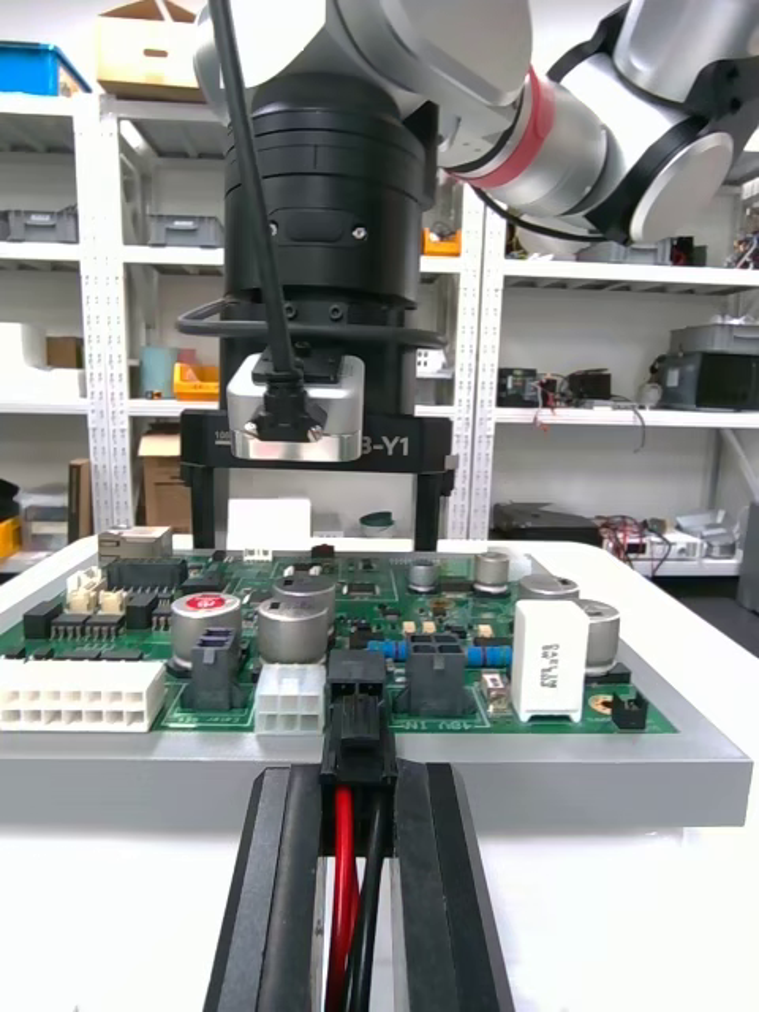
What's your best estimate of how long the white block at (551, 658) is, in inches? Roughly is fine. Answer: 1 inch.
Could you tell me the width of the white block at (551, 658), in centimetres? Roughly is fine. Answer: 2 centimetres.
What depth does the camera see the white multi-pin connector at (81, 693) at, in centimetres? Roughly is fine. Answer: 14 centimetres.
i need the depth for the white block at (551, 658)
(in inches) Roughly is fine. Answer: 6 inches.
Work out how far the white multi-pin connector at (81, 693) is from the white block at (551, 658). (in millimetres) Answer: 110 millimetres.
